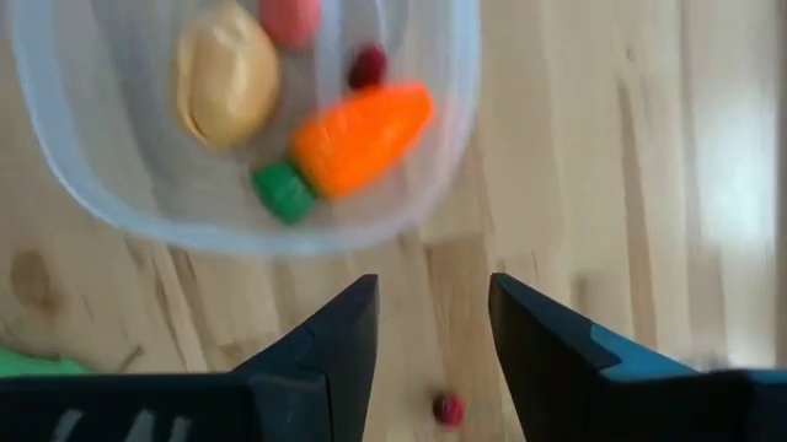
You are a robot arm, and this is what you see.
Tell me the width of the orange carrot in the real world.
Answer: About 1.4in across.
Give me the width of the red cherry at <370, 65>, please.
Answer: Close to 0.7in.
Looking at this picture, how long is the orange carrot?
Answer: Estimated 2.7in.
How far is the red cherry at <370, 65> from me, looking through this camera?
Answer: Approximately 8.1in.
